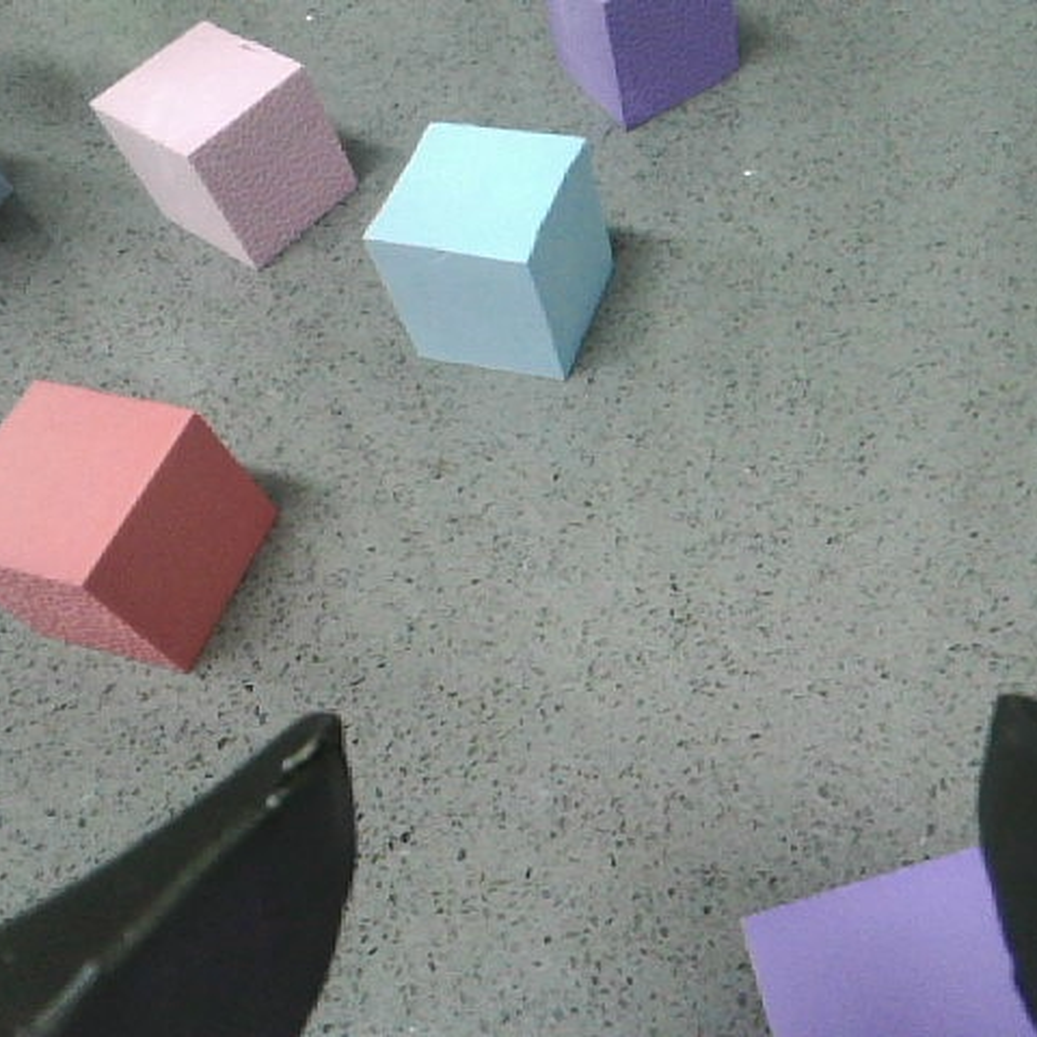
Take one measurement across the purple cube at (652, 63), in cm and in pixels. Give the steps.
Real span: about 7.7 cm
Edges: (562, 63), (737, 63)
Span in pixels = 737 - 562 = 175 px
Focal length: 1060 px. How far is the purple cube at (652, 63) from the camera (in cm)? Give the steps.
Distance from the camera = focal length * real span / span in pixels = 1060 * 7.7 / 175 = 46.6 cm
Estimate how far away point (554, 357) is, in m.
0.379
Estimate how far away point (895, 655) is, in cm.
31.7
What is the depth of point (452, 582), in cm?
34.9
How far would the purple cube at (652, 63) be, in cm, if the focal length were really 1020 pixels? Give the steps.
Distance from the camera = focal length * real span / span in pixels = 1020 * 7.7 / 175 = 44.9 cm
